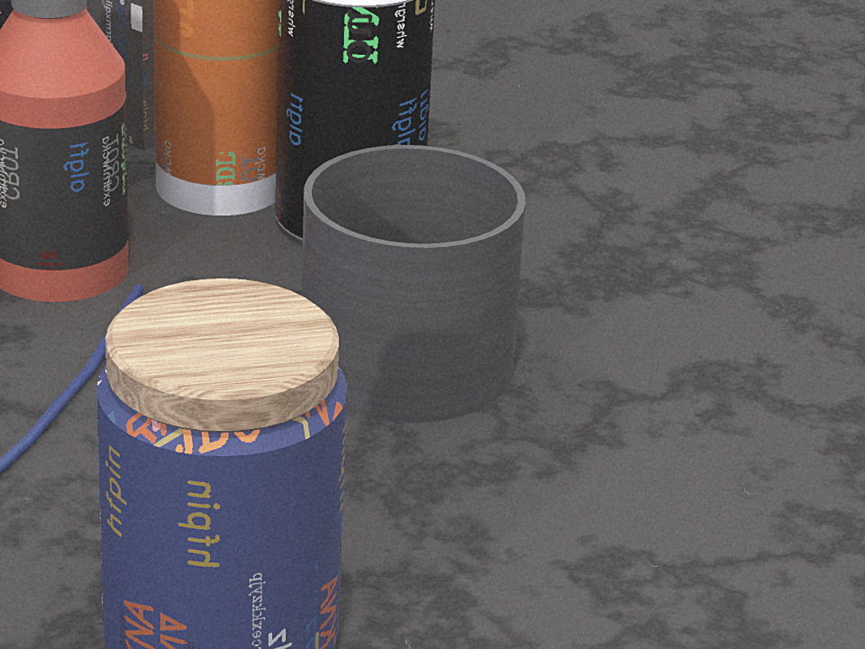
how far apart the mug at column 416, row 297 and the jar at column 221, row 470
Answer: 19.2 cm
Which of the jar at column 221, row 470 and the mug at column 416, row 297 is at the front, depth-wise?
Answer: The jar
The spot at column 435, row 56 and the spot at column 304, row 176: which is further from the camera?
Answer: The spot at column 435, row 56
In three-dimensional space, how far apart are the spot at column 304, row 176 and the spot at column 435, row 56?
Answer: 22.1 cm
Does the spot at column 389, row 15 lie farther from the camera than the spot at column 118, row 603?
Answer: Yes
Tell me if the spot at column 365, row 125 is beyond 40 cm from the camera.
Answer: Yes
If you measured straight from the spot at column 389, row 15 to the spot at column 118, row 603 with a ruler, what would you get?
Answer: 31.7 cm
